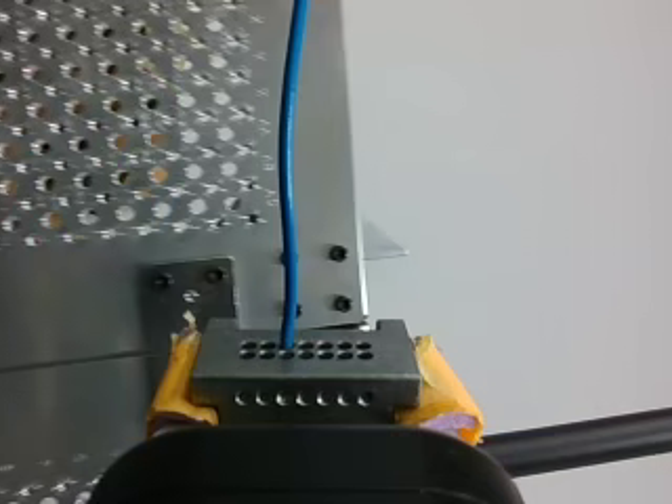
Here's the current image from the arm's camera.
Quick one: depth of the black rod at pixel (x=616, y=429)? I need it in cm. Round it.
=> approx. 44 centimetres
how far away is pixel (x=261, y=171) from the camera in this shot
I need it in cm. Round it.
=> approx. 36 centimetres
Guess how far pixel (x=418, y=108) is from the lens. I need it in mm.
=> approx. 401 millimetres
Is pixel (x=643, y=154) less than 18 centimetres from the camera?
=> no
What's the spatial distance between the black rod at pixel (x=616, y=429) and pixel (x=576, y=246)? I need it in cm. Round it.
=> approx. 13 centimetres
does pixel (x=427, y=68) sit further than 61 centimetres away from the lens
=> no
